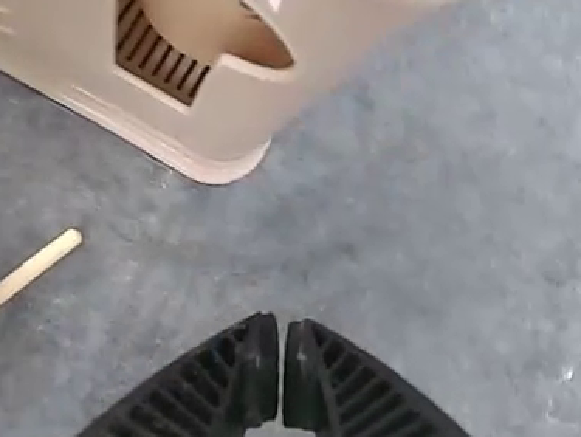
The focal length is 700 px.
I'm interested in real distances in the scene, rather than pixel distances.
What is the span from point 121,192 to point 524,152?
159 mm

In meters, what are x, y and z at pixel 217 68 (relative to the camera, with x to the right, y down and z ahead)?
(-0.016, -0.032, 0.152)

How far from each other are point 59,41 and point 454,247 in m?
0.16

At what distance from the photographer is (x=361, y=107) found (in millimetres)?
265

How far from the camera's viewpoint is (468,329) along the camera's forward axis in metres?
0.26

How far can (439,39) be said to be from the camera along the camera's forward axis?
0.28 meters

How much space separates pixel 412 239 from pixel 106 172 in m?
0.11

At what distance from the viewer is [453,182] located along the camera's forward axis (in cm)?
27.1

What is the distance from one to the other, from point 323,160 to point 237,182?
1.30 inches

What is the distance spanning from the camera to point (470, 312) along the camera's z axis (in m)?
0.27

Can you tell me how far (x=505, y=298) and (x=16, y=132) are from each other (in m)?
0.19

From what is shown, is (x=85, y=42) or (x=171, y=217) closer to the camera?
(x=85, y=42)

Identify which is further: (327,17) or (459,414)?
(459,414)

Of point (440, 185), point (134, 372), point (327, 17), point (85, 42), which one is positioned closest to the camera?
point (327, 17)

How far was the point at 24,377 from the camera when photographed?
0.738 ft

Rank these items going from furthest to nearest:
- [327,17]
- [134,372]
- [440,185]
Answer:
[440,185]
[134,372]
[327,17]

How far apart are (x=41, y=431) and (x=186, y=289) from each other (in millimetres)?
62

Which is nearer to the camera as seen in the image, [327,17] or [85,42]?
[327,17]

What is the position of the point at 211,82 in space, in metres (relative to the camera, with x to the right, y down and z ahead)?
(-0.018, -0.031, 0.161)

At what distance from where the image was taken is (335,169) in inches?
10.22

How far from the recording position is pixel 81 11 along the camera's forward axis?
155 mm

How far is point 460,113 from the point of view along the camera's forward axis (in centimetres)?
27.6

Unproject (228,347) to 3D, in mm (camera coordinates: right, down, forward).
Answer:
(-11, 23, 124)
